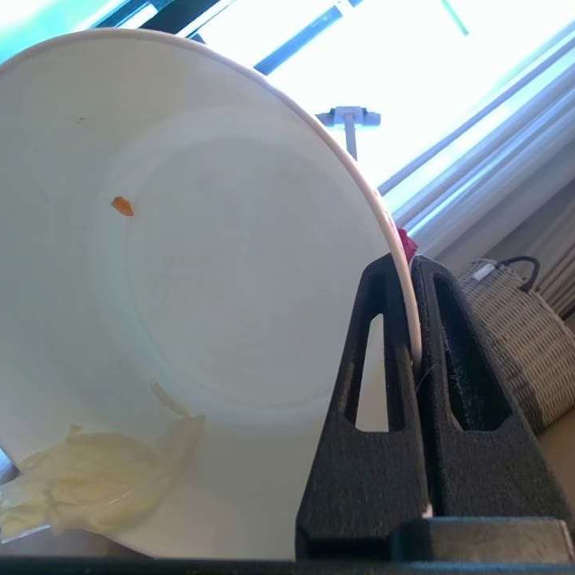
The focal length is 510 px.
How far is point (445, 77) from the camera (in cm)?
176.5
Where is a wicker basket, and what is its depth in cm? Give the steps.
Pixel: (533, 343)
Edge pixels: (487, 259), (567, 410)
Apparent size = √((567 − 487)² + (410 − 259)²) = 171 px
Actual size ≈ 42.9 cm
Distance = focal length × actual size / apparent size = 510 × 42.9 / 171 = 127.9 cm
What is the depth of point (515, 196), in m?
1.687
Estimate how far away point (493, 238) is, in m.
1.665
